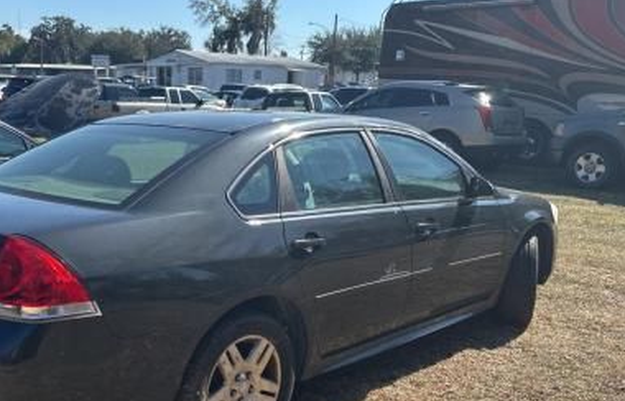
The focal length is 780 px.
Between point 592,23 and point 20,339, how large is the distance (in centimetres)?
1470

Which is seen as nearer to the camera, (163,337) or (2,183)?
(163,337)

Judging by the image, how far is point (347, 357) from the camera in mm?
4015

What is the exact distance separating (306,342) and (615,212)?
8.32 m

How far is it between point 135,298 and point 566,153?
11908mm

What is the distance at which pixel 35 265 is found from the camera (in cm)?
271

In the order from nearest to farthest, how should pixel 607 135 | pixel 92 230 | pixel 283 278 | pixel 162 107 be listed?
1. pixel 92 230
2. pixel 283 278
3. pixel 607 135
4. pixel 162 107

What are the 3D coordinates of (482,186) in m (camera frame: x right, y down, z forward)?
(1.07, -0.08, 5.11)

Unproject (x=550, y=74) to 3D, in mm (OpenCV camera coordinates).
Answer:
(4630, -2446, 16153)

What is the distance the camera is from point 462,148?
1448cm

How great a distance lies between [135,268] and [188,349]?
1.37ft

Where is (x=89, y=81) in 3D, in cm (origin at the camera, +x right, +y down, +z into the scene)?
(-550, -295, 1917)

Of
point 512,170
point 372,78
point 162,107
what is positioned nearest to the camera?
point 512,170

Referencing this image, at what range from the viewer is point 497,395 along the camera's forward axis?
4410 mm

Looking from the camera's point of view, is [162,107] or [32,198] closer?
[32,198]

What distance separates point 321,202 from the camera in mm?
3871

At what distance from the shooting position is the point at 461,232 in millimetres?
4728

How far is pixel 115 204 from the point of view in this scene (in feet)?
10.4

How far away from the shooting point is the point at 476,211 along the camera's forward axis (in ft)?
16.1

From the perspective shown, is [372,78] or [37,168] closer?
[37,168]

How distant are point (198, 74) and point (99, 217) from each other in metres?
59.3

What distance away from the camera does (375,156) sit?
4354mm

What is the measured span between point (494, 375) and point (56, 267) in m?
2.90
